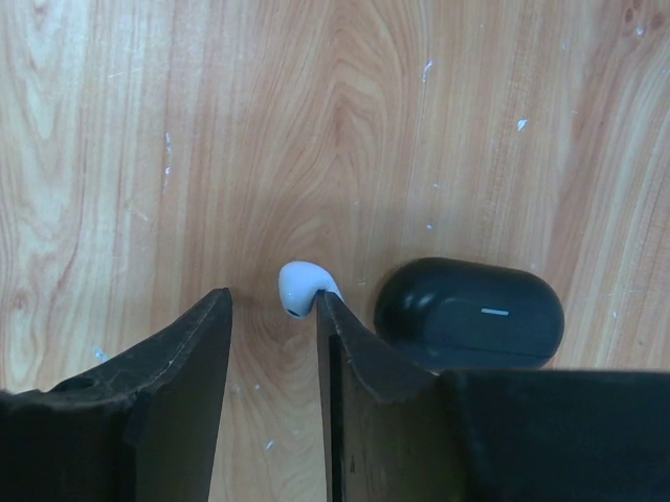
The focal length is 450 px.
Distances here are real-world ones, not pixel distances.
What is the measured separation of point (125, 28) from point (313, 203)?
0.078m

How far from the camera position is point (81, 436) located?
0.046m

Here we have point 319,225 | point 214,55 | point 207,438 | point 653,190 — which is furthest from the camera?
point 653,190

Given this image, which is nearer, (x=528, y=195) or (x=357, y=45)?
(x=357, y=45)

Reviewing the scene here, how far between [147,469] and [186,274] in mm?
90

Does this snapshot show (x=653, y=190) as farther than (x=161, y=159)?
Yes

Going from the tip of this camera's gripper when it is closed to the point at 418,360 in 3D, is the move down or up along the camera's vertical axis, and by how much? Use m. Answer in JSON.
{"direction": "down", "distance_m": 0.019}

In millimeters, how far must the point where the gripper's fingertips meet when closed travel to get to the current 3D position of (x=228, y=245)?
23

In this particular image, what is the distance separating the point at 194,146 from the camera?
13.7 cm

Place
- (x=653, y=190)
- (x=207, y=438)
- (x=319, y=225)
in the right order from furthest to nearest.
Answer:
(x=653, y=190) → (x=319, y=225) → (x=207, y=438)

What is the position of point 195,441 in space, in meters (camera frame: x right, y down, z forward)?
(-0.029, 0.039, 0.089)

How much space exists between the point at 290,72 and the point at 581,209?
0.390ft

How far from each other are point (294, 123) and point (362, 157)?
2.5 centimetres

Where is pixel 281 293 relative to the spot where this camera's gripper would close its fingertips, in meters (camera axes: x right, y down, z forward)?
(0.003, -0.003, 0.006)

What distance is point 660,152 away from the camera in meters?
0.180

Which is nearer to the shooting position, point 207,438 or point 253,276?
point 207,438

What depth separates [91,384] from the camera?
69 mm

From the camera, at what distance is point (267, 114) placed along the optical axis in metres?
0.140

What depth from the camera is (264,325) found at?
15.6cm

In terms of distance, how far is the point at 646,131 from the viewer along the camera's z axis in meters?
0.176

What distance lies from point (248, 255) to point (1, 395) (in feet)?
0.378

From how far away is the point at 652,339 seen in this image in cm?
20.0

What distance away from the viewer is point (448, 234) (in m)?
0.166

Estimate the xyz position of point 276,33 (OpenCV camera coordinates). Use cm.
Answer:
(-1.8, -6.7, 13.6)

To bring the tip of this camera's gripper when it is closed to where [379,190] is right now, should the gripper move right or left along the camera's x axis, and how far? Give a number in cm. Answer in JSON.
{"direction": "right", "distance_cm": 3.7}

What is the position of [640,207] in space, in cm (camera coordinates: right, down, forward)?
(11.6, -1.7, 18.3)

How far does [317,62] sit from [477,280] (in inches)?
3.41
